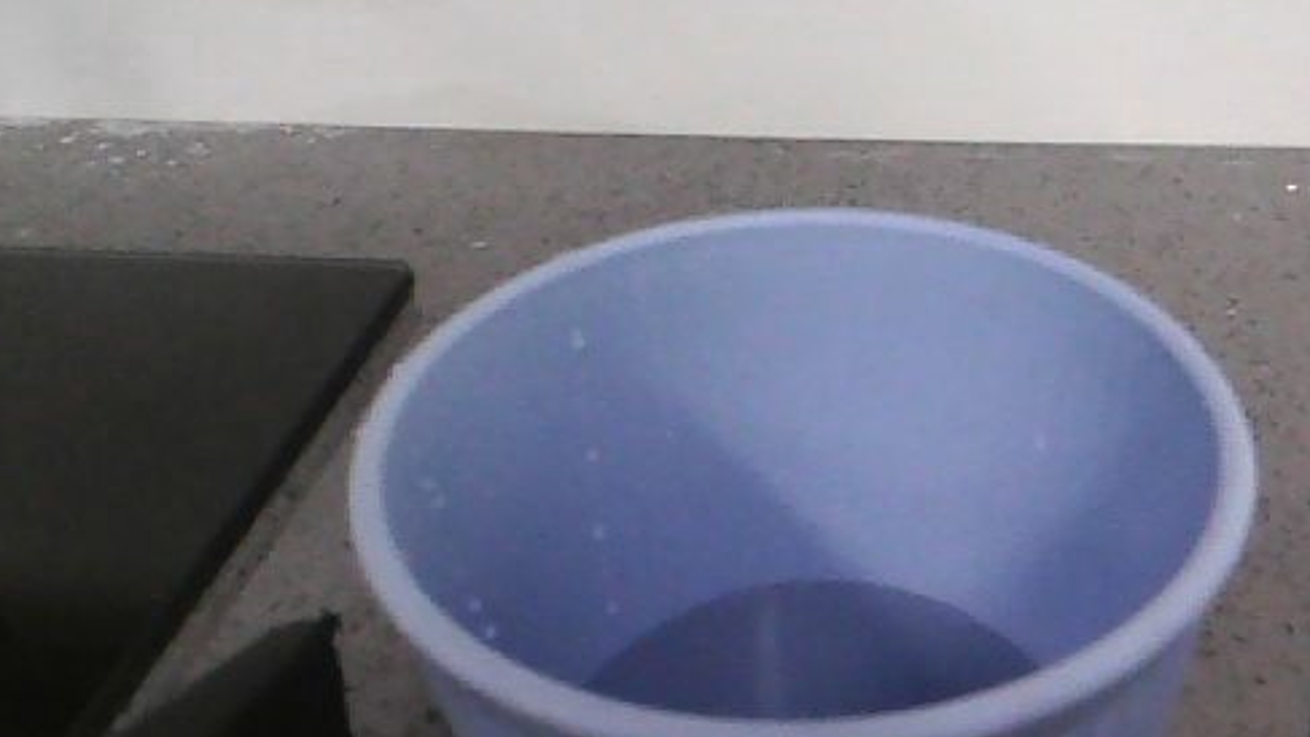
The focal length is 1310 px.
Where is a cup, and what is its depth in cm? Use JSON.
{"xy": [800, 541], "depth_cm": 16.8}
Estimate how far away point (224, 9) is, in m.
0.432
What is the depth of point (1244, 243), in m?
0.391
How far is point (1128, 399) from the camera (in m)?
0.143
